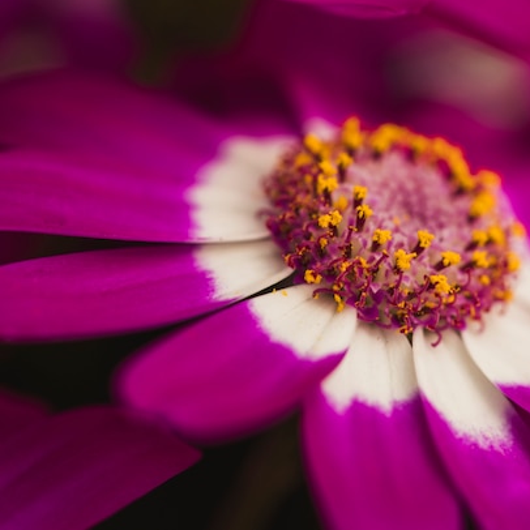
From where the picture was taken, the flower disc florets is about 75mm away.
The range from the camera to the purple petal seen at (239, 364) is 66mm.
From the viewpoint of this photo, the spot at (334, 78) is 87mm away.
Relative to the camera, the spot at (133, 453) sits at a depth of 65mm.
The straight-line distance between the purple petal seen at (239, 364) and the flower disc florets seen at (393, 227) is 12mm.
